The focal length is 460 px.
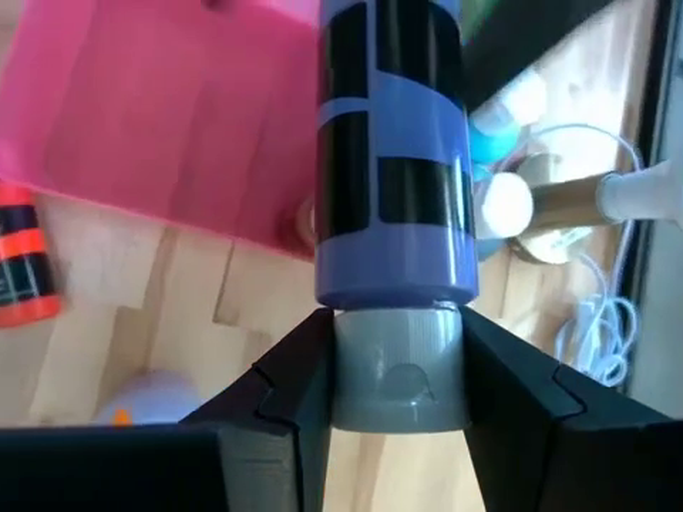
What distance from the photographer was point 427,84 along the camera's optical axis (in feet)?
0.295

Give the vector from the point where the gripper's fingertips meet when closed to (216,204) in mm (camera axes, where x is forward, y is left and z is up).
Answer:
(200, 96, 52)

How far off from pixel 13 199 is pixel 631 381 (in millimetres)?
498

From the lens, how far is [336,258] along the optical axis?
3.38 inches

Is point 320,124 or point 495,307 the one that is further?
point 495,307

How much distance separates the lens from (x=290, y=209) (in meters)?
0.327

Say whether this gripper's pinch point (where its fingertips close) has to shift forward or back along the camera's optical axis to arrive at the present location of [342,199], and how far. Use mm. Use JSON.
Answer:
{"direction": "back", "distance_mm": 21}

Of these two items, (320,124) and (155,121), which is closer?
(320,124)

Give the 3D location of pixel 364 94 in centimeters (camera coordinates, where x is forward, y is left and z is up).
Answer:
(9.0, -0.5, 3.1)

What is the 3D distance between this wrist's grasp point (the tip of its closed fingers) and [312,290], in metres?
0.226

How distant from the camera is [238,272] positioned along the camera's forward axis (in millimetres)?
314

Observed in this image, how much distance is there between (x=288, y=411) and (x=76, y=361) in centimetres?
26.8

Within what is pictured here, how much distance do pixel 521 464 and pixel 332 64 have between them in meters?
0.082

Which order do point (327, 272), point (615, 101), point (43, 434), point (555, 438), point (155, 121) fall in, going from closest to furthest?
point (43, 434) < point (555, 438) < point (327, 272) < point (155, 121) < point (615, 101)

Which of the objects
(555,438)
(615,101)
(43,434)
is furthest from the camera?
(615,101)

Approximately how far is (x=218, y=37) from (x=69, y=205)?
145mm

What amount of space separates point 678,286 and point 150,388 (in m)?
0.497

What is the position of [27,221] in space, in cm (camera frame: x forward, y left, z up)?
(25.0, 16.6, 1.9)

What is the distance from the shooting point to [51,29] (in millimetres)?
250

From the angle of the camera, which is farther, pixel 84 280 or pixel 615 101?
pixel 615 101

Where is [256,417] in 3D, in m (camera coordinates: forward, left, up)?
(0.060, 0.011, -0.021)

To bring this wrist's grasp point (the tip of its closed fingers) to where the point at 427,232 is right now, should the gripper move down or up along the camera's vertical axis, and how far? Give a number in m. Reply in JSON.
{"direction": "up", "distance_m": 0.022}

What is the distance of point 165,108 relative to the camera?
0.984ft

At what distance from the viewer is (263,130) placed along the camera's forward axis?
32.2 cm

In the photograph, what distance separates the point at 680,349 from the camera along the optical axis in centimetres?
46.2

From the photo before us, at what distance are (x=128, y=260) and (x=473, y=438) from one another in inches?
10.16

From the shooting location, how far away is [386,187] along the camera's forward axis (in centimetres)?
8.4
